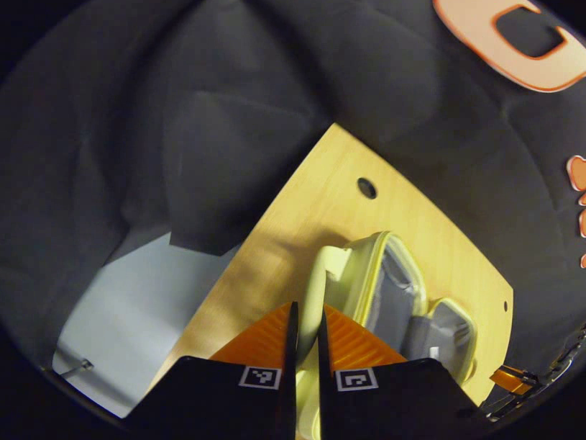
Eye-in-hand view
Q1. Depth of the spot at pixel (x=390, y=371) from the viewer? In metres, please.
A1. Approximately 0.065 m.

Q2. What's the camera's distance to the spot at pixel (x=208, y=336)? In metres, please.
A2. 0.214 m, roughly.

Q3. Work out which of the spot at pixel (x=227, y=104) and the spot at pixel (x=218, y=168) is closer to the camera.
A3. The spot at pixel (x=227, y=104) is the nearer one.

Q4. Could you estimate how far the spot at pixel (x=495, y=272) is from the camera? In metres, please.
A4. I'd estimate 0.594 m.

